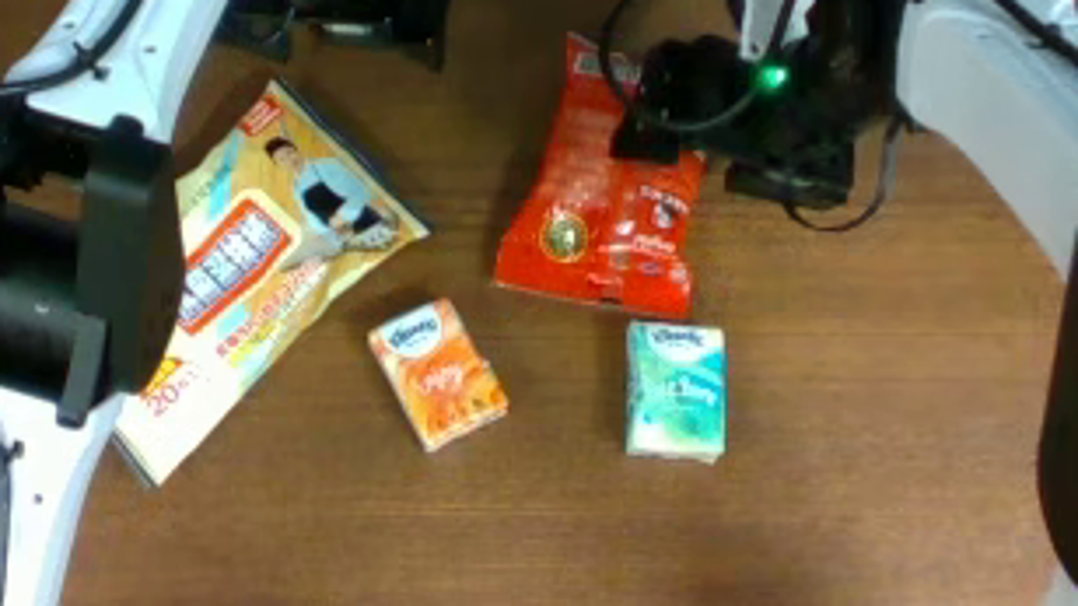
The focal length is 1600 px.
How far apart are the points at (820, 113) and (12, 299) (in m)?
0.396
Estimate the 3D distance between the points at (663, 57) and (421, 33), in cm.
13.1
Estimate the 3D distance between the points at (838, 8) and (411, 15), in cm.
26.0
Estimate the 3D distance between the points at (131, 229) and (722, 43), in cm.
37.1
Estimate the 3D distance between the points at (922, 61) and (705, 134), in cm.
17.5
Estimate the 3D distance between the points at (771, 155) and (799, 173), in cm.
2.0
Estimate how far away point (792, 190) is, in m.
0.852
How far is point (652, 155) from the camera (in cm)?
83.2
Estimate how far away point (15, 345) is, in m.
0.639
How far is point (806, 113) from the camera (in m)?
0.788
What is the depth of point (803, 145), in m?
0.808
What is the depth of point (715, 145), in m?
0.815
